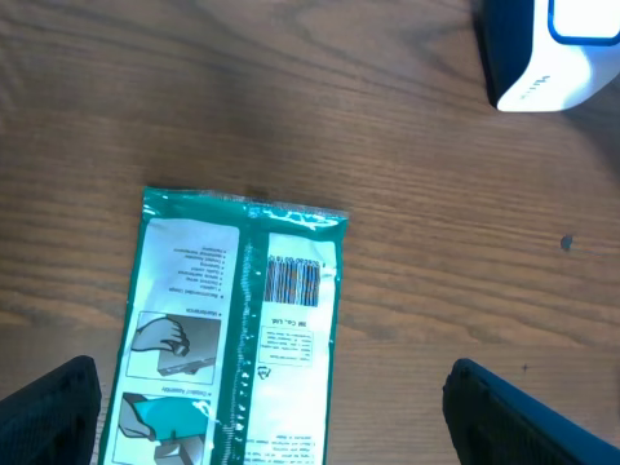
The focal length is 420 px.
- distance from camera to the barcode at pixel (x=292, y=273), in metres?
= 0.277
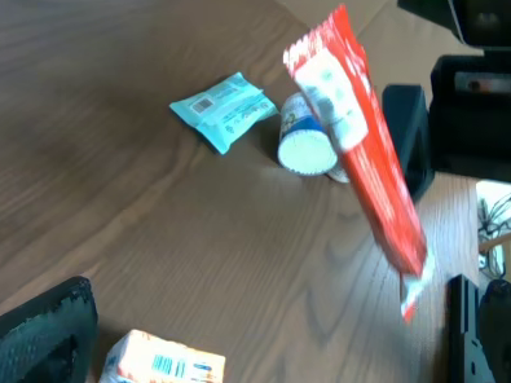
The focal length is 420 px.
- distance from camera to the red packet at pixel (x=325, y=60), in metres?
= 0.136
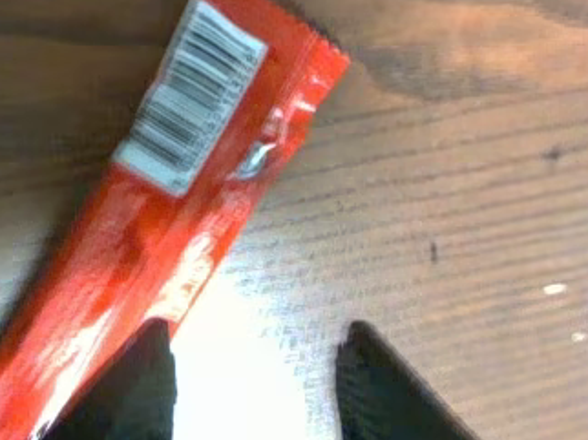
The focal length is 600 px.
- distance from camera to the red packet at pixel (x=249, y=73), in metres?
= 0.109
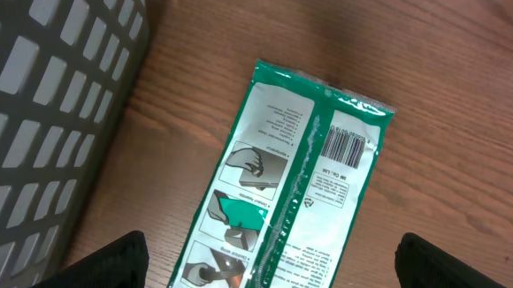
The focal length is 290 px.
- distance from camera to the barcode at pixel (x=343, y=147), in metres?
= 0.262
